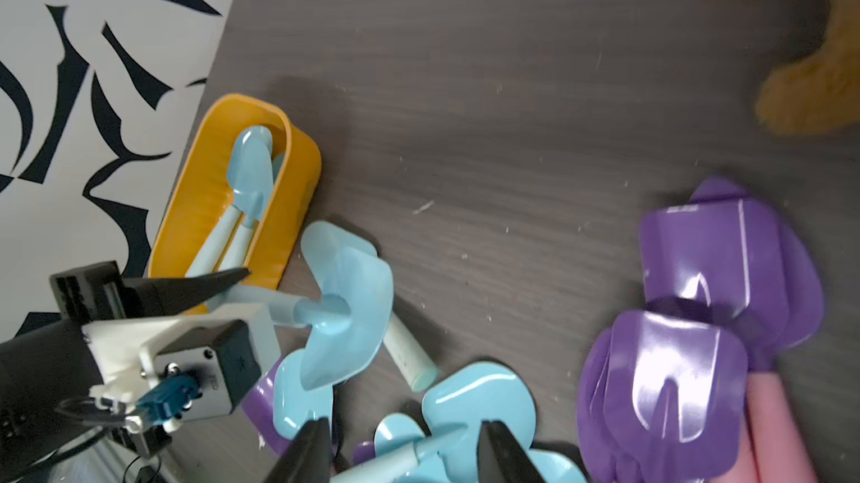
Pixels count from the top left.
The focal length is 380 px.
If you swept your gaze across the photo from one side edge to the other, which edge, right or left, should you start from to reach the pale blue handle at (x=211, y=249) as late as possible? Right.
Would at least one of these be false in the camera view: 'the pale blue handle is right of the gripper', 'the gripper is left of the pale blue handle'? Yes.
